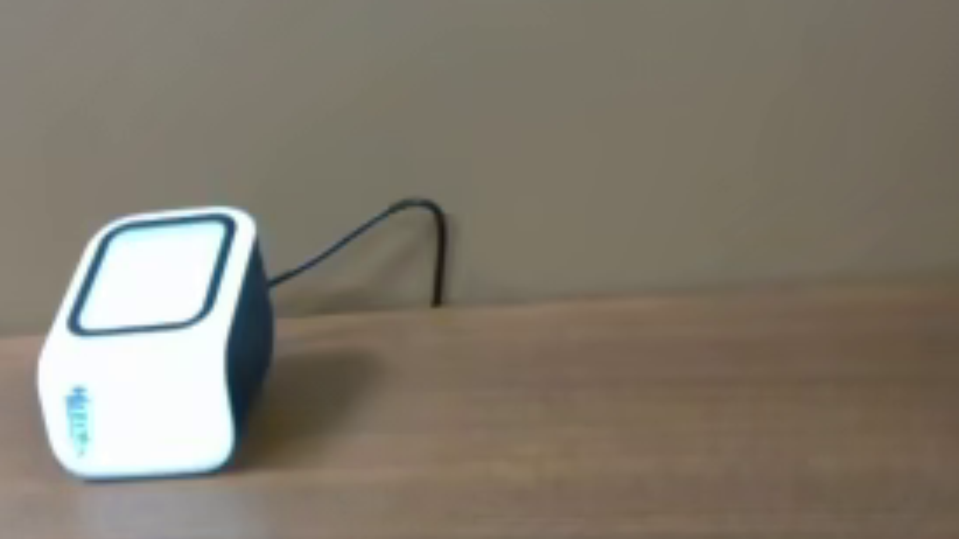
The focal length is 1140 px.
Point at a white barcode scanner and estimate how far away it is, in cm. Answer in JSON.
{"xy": [159, 344], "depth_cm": 50.0}
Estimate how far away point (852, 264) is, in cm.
60.9
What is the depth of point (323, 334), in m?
0.637
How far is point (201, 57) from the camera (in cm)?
60.9
